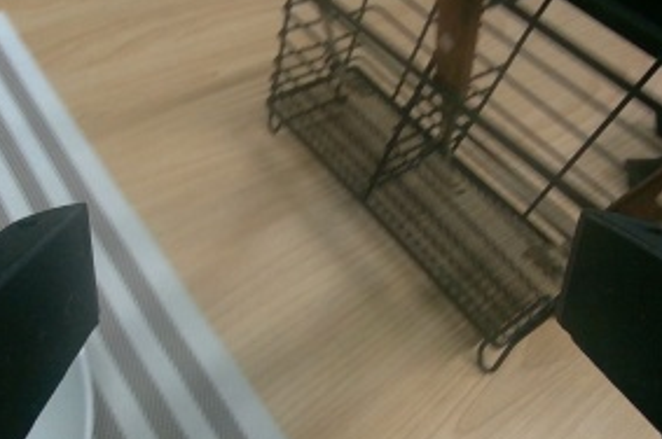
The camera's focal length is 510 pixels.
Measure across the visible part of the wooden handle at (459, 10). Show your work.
True size ≈ 1.4 cm
Edge pixels: (439, 8), (481, 13)
Size in pixels = √((481 - 439)² + (13 - 8)²) = 42 px
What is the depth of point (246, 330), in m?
0.265
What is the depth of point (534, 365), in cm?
27.5
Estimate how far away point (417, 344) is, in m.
0.274
